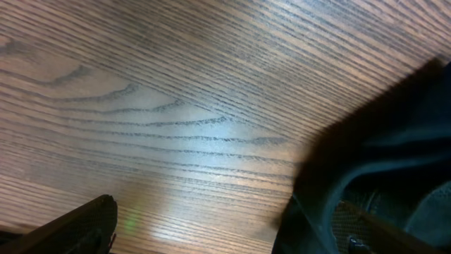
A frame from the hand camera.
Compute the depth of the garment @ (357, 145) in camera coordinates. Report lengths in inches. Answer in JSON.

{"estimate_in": 6.8}

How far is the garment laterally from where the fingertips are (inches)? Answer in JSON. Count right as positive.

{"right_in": 4.0}

